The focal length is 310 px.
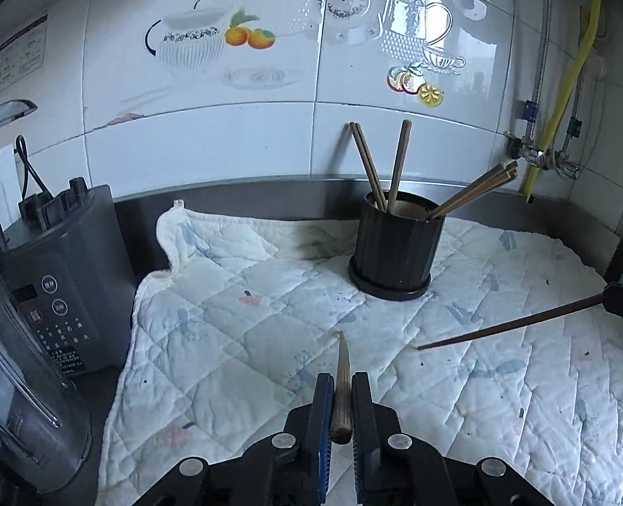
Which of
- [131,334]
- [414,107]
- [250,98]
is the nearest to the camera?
[131,334]

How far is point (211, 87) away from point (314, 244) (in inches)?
10.61

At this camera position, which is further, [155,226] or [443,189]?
[443,189]

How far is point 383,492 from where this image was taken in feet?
0.181

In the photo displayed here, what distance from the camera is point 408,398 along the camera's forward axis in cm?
24.0

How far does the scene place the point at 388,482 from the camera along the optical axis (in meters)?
0.057

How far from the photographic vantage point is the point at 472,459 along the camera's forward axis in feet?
0.589

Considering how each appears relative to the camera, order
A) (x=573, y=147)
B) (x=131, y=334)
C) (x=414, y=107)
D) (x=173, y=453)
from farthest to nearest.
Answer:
(x=573, y=147), (x=414, y=107), (x=131, y=334), (x=173, y=453)

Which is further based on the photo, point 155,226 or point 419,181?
point 419,181

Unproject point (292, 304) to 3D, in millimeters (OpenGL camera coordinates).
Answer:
(-22, -59, -351)

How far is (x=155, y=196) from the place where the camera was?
1.207 feet

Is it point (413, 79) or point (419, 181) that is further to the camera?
point (419, 181)

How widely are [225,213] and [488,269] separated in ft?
1.371

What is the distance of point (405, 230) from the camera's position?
0.327 m

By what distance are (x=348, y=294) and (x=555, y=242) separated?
1.762ft

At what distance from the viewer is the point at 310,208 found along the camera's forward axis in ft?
1.420

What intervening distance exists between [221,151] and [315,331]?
269 millimetres

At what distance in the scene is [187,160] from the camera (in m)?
0.384

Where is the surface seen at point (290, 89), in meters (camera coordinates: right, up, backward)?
(-0.033, 0.222, -0.369)

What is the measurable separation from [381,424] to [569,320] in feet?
1.469

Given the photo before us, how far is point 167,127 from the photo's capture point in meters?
0.354

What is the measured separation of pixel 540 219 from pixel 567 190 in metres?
0.150

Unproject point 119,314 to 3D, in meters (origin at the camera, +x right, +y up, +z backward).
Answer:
(-0.208, -0.056, -0.276)
